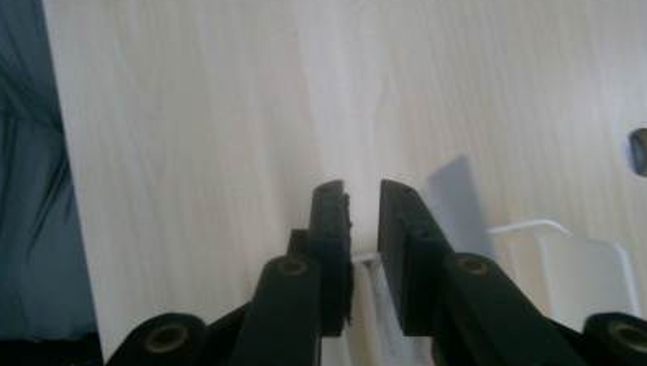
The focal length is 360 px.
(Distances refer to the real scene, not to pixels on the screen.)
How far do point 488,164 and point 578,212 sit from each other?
0.333 ft

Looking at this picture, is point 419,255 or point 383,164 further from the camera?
point 383,164

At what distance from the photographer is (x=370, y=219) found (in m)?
0.300

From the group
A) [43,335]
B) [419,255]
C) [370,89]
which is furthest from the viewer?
[43,335]

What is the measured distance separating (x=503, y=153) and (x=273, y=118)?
0.208 m

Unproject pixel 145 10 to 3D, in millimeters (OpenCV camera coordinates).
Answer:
(-143, -139, 288)

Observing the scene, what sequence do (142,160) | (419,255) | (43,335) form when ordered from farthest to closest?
(43,335)
(142,160)
(419,255)

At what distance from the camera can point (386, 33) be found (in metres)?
0.313

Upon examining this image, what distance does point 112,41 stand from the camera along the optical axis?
0.930ft

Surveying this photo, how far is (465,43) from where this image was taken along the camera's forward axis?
0.323 metres

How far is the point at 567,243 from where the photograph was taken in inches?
10.36

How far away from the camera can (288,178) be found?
0.960 feet

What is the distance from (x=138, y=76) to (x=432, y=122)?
246 mm

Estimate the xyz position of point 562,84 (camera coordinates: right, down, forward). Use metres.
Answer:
(0.227, -0.094, 0.334)

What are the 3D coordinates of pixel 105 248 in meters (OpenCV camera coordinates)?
(-0.165, 0.050, 0.271)

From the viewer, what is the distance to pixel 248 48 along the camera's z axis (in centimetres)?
29.7

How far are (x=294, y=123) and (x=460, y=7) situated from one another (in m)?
0.189

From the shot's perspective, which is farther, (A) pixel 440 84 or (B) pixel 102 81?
(A) pixel 440 84

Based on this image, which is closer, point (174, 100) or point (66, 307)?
point (174, 100)

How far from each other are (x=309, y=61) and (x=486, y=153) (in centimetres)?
17.7

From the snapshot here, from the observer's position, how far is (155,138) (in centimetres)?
28.2

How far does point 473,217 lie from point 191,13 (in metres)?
0.294

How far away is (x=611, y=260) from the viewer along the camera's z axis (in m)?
0.236
